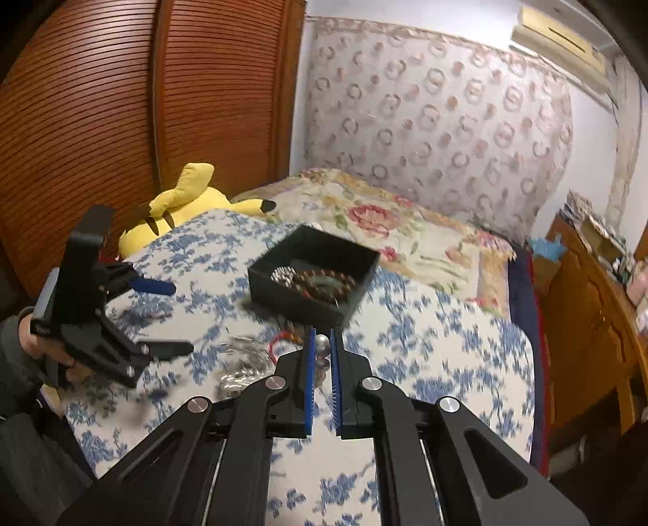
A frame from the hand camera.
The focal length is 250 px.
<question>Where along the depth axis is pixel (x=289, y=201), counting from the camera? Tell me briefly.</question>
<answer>From the viewpoint of this photo, pixel (x=289, y=201) is 111.6 cm away.</answer>
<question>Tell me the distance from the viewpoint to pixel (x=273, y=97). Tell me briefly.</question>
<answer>Pixel (x=273, y=97) sits 108.0 cm from the camera.</answer>
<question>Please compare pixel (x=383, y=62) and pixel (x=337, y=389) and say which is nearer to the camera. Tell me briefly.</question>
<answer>Of pixel (x=383, y=62) and pixel (x=337, y=389), the shallower in depth is pixel (x=337, y=389).</answer>
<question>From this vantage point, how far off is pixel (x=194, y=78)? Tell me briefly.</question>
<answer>The camera sees pixel (x=194, y=78) at a depth of 64.5 cm.</answer>
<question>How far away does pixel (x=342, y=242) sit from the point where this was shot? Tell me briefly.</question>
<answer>Pixel (x=342, y=242) appears at a camera distance of 35.4 cm.</answer>
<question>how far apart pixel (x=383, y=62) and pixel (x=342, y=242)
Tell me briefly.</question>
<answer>Between pixel (x=383, y=62) and pixel (x=342, y=242), the distance is 201.1 cm.</answer>
